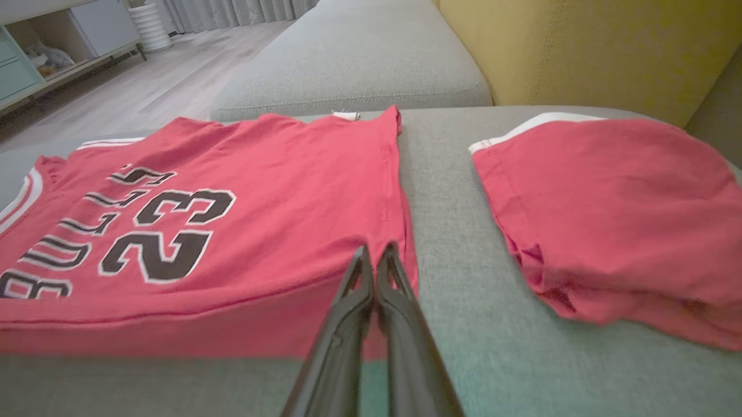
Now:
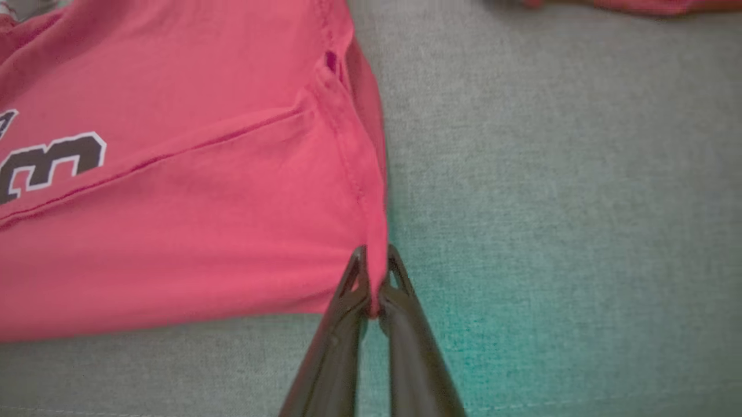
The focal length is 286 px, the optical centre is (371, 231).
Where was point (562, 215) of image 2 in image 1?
out of view
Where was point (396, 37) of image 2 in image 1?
[476, 327]
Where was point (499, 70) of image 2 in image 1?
[584, 392]
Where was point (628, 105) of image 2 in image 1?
out of view
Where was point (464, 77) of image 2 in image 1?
[548, 395]
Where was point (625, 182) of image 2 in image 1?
out of view
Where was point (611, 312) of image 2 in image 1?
out of view
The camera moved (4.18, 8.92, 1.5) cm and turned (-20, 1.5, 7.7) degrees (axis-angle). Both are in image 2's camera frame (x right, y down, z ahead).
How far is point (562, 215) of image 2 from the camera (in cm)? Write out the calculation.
Match in image 1: out of view, so can't triangulate
Depth by eye ≈ 11.2 cm
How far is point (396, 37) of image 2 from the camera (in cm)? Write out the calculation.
Match in image 1: (476, 327)
Lens distortion: small
Corrected for the turn = (476, 327) rotated by (20, -1.5, -7.7) degrees = (468, 210)
Disparity in y = 210 - 37 = 173 px
Pixels from centre = 210 - 231 = -21 px
Depth = (focal length * move down - pixels from centre * move ahead) / disparity = (286 * 8.92 - (-21) * 1.5) / 173 = (2551.12 - (-31.5)) / 173 = 2582.62 / 173 = 14.9 cm
